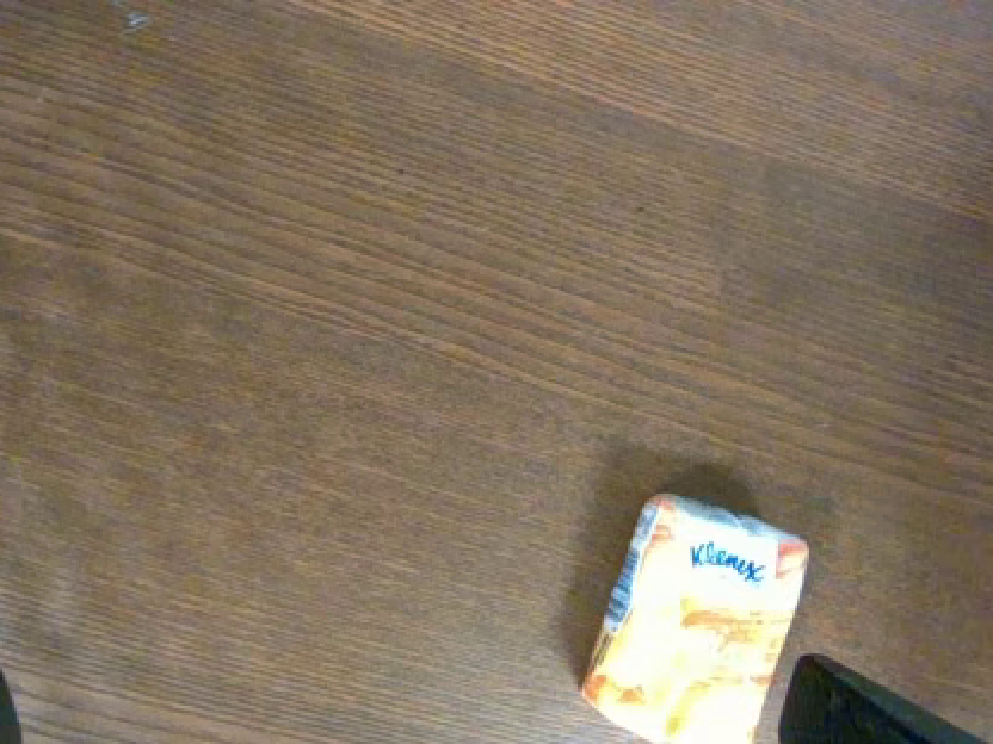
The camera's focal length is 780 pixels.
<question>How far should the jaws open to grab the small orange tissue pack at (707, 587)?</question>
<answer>About 5.4 cm.</answer>
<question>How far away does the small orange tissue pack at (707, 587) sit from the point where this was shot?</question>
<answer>About 25.0 cm.</answer>
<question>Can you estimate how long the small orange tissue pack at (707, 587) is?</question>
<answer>About 7.8 cm.</answer>
